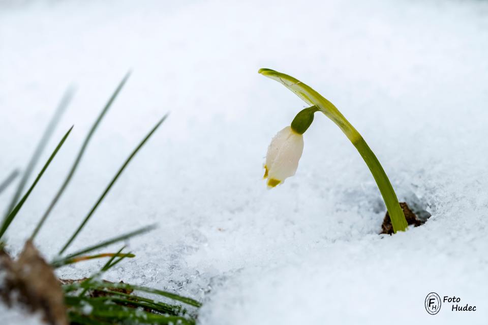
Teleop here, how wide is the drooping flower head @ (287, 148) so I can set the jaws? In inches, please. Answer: 0.4 inches
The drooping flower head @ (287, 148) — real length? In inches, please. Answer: 1.1 inches
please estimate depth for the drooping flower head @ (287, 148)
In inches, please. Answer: 8.2 inches
